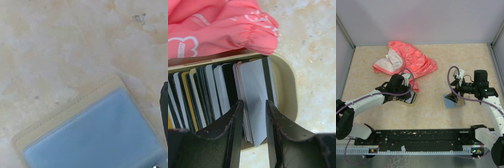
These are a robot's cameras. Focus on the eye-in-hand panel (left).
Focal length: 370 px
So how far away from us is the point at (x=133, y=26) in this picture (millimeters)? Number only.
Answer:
324
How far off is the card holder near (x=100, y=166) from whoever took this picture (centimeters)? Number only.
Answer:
29.4
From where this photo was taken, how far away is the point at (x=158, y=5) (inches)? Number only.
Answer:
12.9
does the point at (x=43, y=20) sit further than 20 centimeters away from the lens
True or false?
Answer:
True
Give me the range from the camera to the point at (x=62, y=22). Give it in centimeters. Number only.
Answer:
32.7
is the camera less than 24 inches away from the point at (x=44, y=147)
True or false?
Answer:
True
